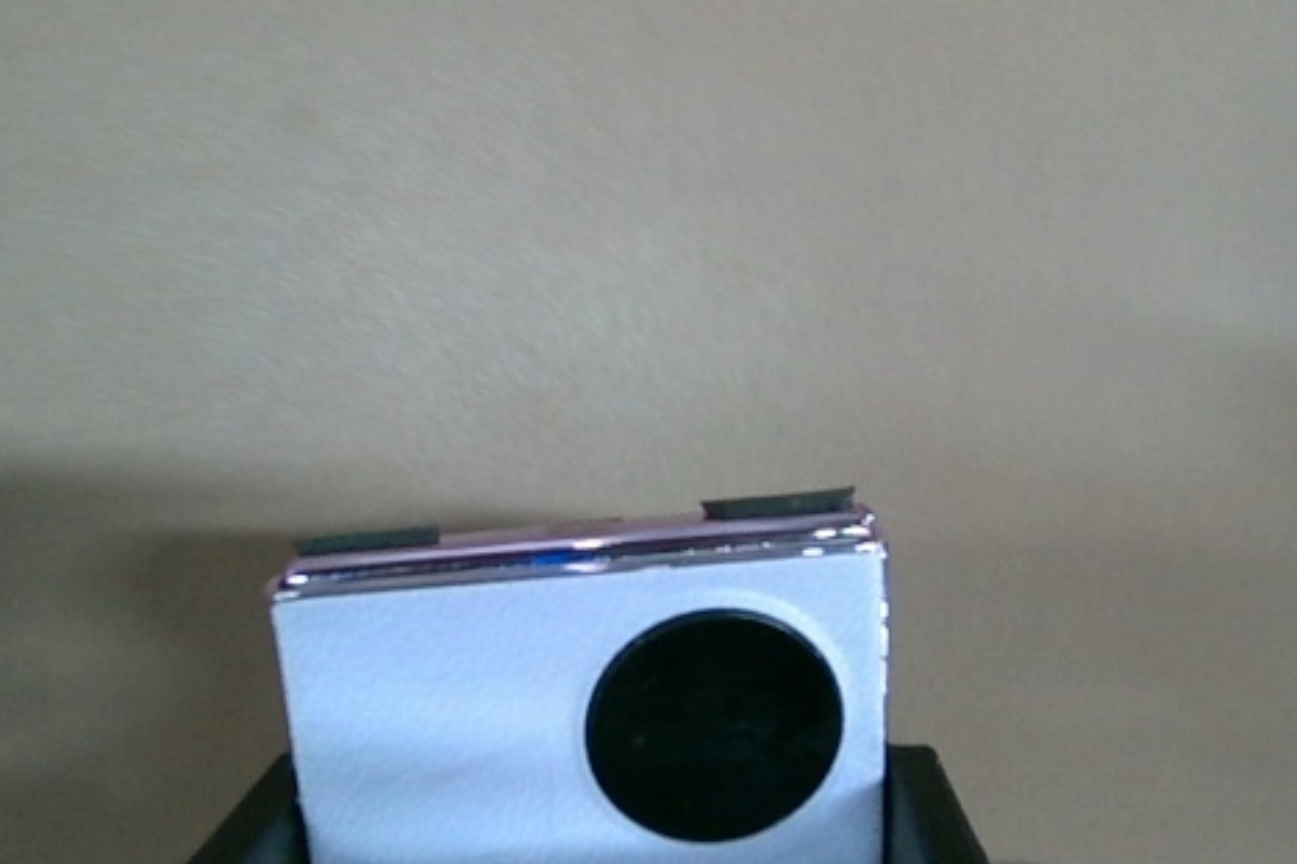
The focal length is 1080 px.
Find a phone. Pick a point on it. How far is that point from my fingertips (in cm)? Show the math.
Where the fingertips would meet: pixel (610, 783), depth ≈ 16.4 cm
Phone: pixel (592, 745), depth ≈ 12.9 cm
Forward = object depth - fingertip depth = 12.9 - 16.4 = -3.5 cm
Right of the fingertips ≈ 0.0 cm
Down from the fingertips ≈ -1.8 cm
Total distance = √(forward² + right² + down²) = √((-3.5)² + 0.0² + (-1.8)²) = 3.9 cm
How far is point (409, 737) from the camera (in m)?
0.129
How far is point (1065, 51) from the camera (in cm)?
26.1
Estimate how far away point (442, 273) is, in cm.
20.5
